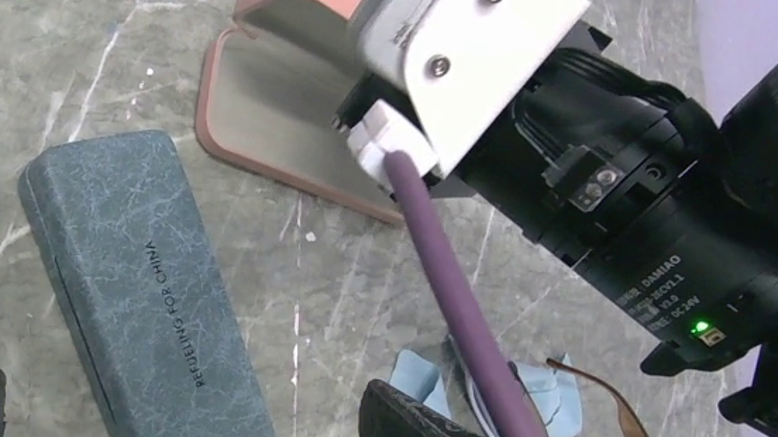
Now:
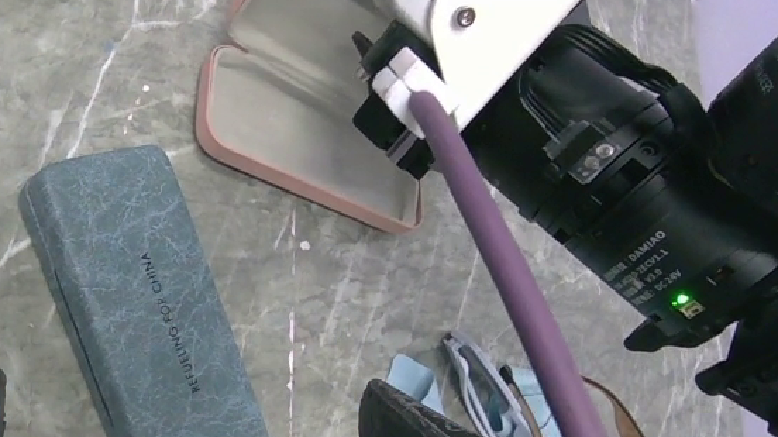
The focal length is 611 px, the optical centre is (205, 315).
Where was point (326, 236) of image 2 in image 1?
[331, 227]
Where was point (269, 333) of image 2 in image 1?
[274, 326]
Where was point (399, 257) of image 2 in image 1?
[405, 250]
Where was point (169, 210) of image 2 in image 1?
[175, 198]
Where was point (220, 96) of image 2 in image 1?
[225, 84]
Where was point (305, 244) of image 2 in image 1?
[310, 235]
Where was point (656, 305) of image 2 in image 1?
moved
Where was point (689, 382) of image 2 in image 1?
[691, 383]
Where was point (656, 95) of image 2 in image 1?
moved
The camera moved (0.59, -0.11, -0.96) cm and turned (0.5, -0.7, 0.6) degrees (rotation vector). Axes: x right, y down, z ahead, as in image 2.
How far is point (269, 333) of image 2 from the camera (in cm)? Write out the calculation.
Same point in image 1: (274, 326)
Lens distortion: small
Without the rotation = (274, 326) rotated by (-0.5, 0.7, -0.6) degrees = (282, 331)
Shift in x = 282 - 269 = 13 px
Pixels from centre = 282 - 205 = 77 px
Depth = (focal length * move right - pixels from centre * move ahead) / shift = (611 * 0.59 - 77 * (-0.96)) / 13 = (360.49 - (-73.92)) / 13 = 434.41 / 13 = 33.4 cm
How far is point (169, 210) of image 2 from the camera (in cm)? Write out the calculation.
Same point in image 1: (175, 198)
Lens distortion: small
Without the rotation = (175, 198) rotated by (-0.5, 0.7, -0.6) degrees = (181, 204)
Shift in x = 181 - 169 = 12 px
Pixels from centre = 181 - 205 = -24 px
Depth = (focal length * move right - pixels from centre * move ahead) / shift = (611 * 0.59 - (-24) * (-0.96)) / 12 = (360.49 - 23.04) / 12 = 337.45 / 12 = 28.1 cm
